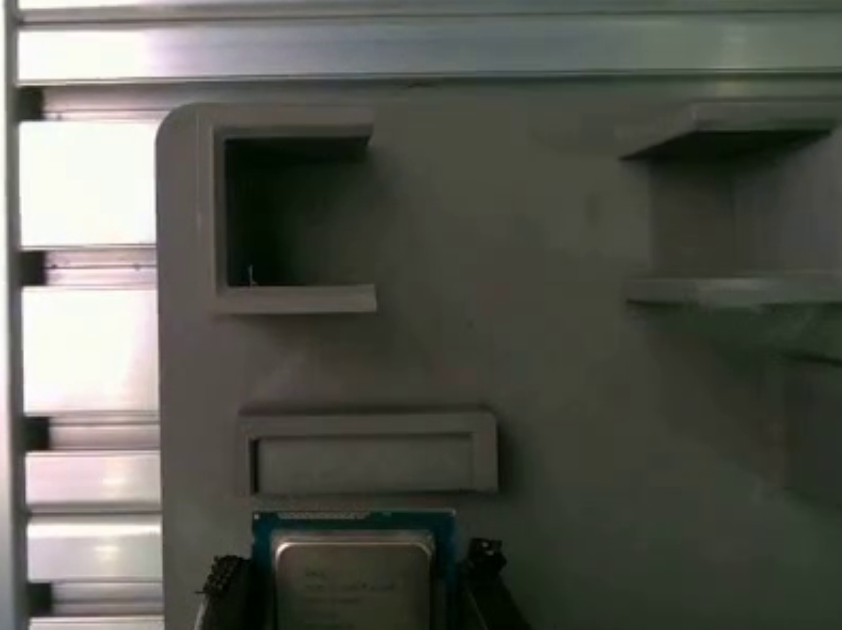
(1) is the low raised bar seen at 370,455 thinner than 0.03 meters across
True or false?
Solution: True
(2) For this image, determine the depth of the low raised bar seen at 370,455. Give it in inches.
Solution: 7.4 inches
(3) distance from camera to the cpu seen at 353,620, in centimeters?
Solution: 15.2 centimeters
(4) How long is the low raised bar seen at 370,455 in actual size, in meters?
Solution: 0.055 meters
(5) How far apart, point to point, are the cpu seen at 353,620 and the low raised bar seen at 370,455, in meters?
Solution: 0.042 meters
